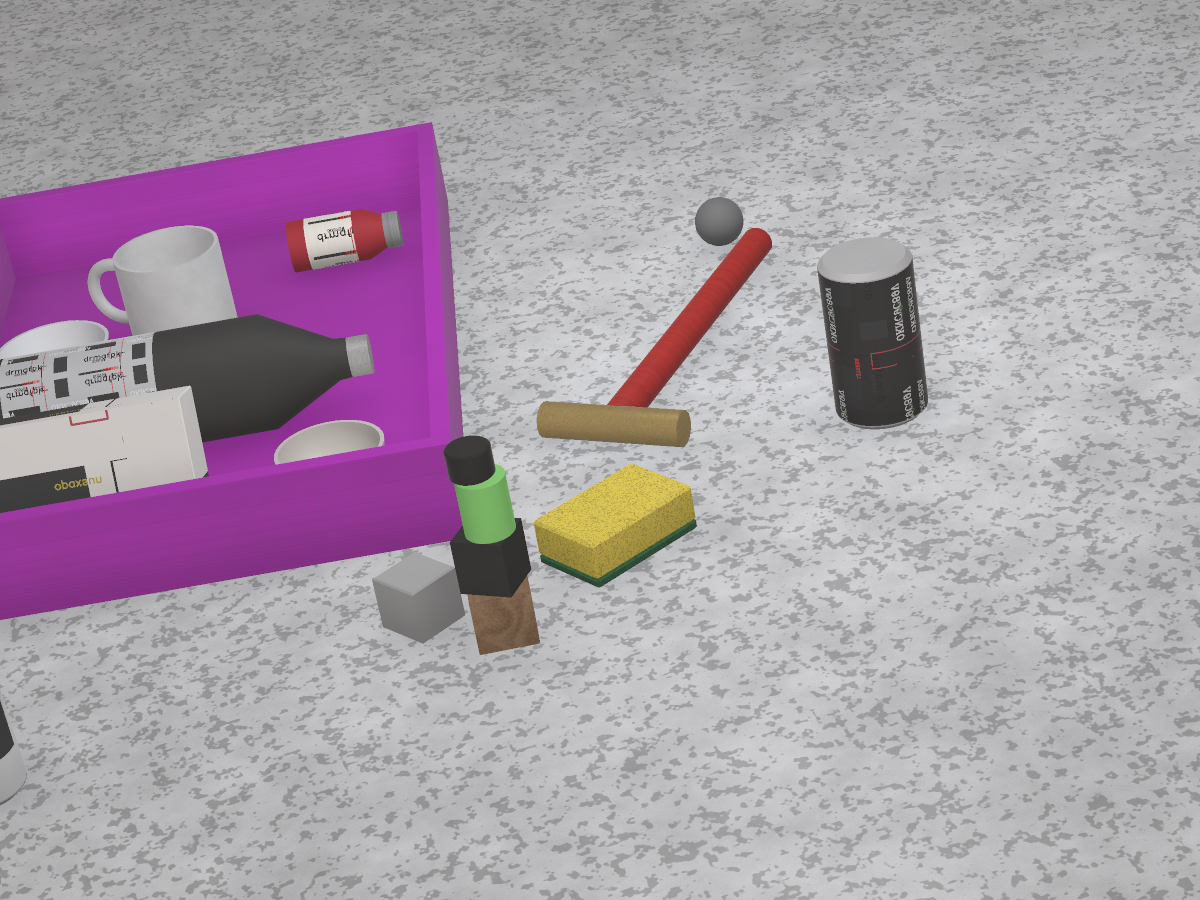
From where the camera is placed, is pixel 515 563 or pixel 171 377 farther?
pixel 171 377

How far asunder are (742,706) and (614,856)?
6.03 inches

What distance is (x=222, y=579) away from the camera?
184.9 cm

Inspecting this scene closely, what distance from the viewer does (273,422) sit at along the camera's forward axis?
1.999 metres

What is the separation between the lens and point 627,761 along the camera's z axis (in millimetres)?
1588

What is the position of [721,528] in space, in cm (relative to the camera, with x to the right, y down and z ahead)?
(8.2, 5.3, 180.6)

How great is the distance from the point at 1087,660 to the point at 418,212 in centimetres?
93.7

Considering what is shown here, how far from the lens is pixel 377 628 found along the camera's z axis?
1.763m

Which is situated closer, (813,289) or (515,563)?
(515,563)

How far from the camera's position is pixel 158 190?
2337mm

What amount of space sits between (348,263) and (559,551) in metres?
0.582

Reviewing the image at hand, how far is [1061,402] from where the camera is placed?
1883 millimetres

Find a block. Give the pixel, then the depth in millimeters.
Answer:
(504,620), 1705 millimeters

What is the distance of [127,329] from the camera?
2.235 meters

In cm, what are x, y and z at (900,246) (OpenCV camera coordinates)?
(20.8, -14.1, 186.1)

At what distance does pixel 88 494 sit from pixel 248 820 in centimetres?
35.7

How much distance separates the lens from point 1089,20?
2.511m

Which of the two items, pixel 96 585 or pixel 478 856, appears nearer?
pixel 478 856

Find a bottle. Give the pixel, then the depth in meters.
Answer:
(341, 238), 2.254 meters
